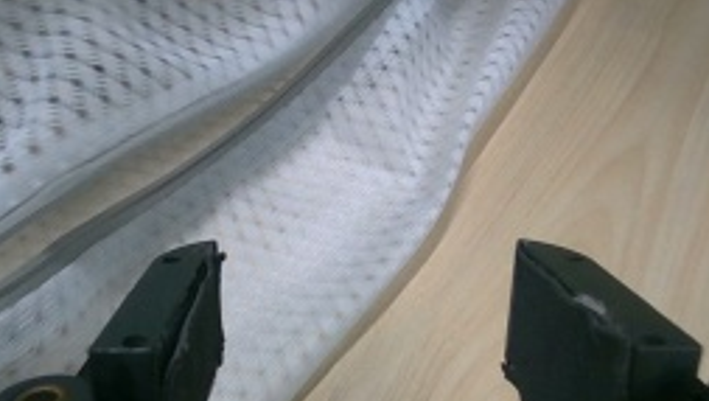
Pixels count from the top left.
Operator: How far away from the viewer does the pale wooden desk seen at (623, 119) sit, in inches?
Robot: It's roughly 8.4 in from the lens.
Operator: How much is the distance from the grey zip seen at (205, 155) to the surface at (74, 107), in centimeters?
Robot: The distance is about 4.2 cm.
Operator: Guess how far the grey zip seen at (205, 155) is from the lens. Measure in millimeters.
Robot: 181 mm.
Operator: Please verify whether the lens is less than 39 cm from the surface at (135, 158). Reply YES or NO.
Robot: YES
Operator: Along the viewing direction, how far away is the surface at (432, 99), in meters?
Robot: Somewhere near 0.208 m.
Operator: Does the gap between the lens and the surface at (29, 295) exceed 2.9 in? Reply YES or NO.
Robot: YES
